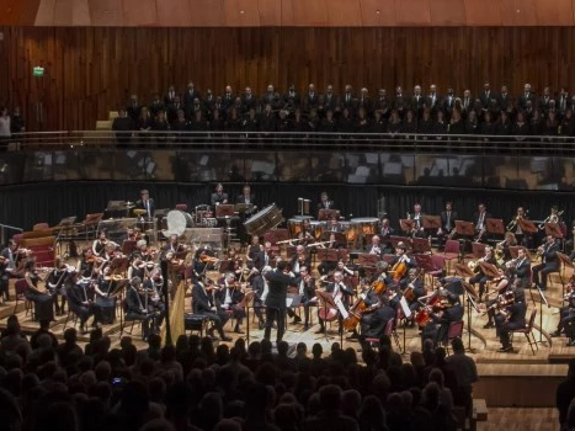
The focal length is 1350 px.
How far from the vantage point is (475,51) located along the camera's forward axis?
27179 mm

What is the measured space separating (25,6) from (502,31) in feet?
31.0

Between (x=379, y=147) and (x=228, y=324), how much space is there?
6.91 meters

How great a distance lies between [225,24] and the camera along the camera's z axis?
27.6 meters

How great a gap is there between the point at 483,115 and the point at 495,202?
1.59 meters

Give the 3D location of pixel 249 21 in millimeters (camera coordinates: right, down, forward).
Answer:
(-773, -3931, 27481)

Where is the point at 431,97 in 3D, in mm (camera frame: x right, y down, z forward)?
(2637, -2153, 24739)

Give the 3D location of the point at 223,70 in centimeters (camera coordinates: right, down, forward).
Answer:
(-134, -303, 2845)

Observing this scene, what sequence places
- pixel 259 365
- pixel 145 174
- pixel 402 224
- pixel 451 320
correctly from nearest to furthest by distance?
pixel 259 365
pixel 451 320
pixel 402 224
pixel 145 174

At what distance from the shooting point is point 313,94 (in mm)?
25418

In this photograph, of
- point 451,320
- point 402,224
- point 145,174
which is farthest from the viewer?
point 145,174

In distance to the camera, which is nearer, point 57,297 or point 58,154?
point 57,297

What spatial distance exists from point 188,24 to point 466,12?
5.60m

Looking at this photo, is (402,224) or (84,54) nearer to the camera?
(402,224)

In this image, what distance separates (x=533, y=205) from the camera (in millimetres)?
23898

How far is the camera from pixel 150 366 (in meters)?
10.1

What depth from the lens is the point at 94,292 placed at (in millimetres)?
18650

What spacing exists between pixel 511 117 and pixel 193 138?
600 centimetres

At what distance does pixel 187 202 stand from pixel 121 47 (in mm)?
4508

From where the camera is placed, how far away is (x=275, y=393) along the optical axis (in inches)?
360

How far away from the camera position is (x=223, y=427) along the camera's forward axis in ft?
23.8

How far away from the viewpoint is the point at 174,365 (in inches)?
401

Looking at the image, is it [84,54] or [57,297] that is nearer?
[57,297]
